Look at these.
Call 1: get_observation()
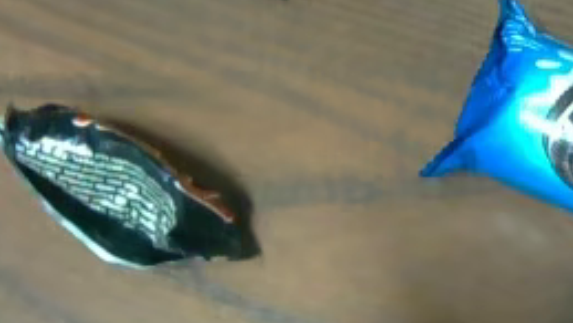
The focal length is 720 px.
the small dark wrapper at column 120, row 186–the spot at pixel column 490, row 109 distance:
10.3 cm
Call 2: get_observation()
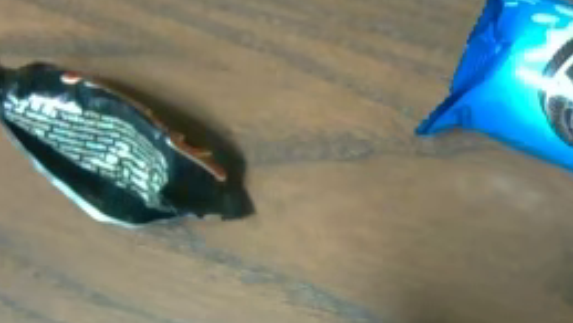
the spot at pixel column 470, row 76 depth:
18.9 cm
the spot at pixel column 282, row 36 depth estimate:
24.2 cm
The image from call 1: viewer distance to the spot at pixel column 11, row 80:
26.6 cm
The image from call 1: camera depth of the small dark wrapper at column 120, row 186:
21.1 cm
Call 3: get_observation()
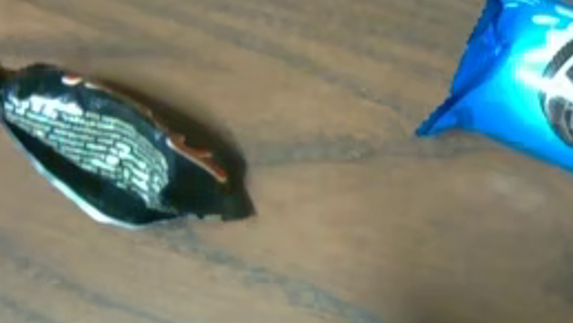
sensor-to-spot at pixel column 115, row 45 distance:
25.3 cm
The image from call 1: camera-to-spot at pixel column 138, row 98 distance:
25.3 cm
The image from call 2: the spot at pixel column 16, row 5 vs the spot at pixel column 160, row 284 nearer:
The spot at pixel column 160, row 284
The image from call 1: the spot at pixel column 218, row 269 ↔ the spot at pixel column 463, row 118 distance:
8.5 cm
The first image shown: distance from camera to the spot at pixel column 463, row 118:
19.7 cm
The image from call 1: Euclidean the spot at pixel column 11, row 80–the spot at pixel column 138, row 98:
4.5 cm
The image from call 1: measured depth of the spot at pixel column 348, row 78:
24.1 cm
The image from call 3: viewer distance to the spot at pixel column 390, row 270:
20.4 cm
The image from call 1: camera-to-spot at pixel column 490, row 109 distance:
18.6 cm
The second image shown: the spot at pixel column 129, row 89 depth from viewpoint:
24.5 cm
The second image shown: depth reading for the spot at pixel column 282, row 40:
24.2 cm
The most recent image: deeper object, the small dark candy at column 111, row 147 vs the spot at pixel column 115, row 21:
The spot at pixel column 115, row 21
